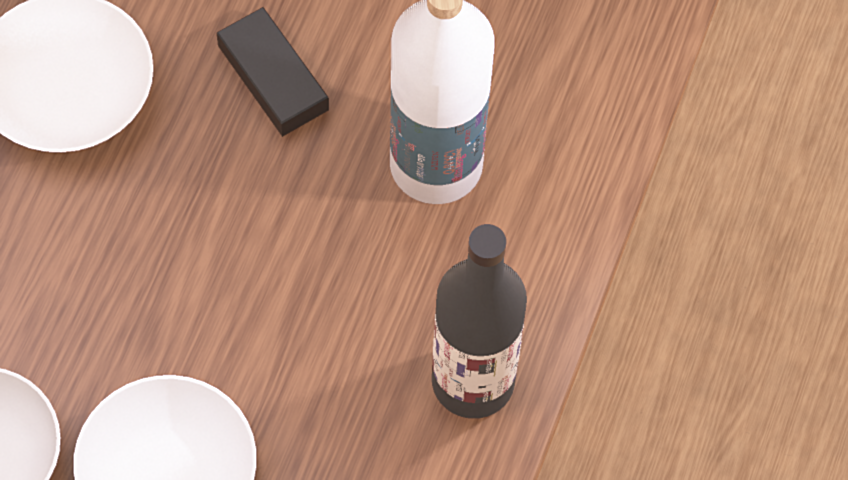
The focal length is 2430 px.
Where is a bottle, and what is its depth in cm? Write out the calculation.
Pixel: (439, 99)
Opposite edges: (391, 101), (488, 102)
Apparent span = sqrt((488 - 391)^2 + (102 - 101)^2) = 97 px
Physical span: about 8.5 cm
Depth = focal length * physical span / apparent span = 2430 * 8.5 / 97 = 212.9 cm
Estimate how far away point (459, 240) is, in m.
2.26
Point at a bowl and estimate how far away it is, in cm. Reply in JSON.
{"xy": [70, 73], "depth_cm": 232.4}
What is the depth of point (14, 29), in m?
2.32
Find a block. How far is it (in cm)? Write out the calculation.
Pixel: (272, 71)
Opposite edges: (237, 21), (308, 121)
Apparent span = sqrt((308 - 237)^2 + (121 - 21)^2) = 123 px
Physical span: about 12.1 cm
Depth = focal length * physical span / apparent span = 2430 * 12.1 / 123 = 239.0 cm
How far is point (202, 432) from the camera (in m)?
2.17
